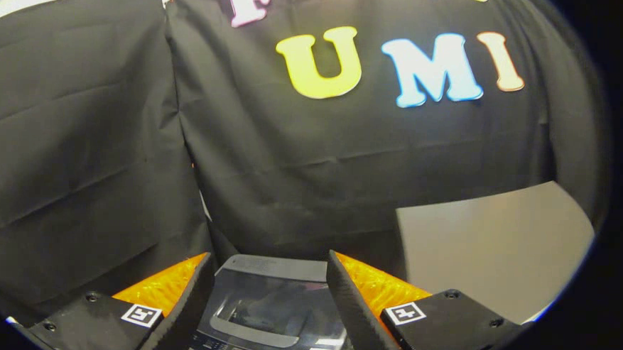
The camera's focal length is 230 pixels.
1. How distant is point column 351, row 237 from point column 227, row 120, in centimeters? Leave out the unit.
54.5
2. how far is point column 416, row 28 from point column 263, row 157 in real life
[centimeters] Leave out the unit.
58.5
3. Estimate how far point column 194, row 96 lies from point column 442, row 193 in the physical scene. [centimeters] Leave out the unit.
79.6
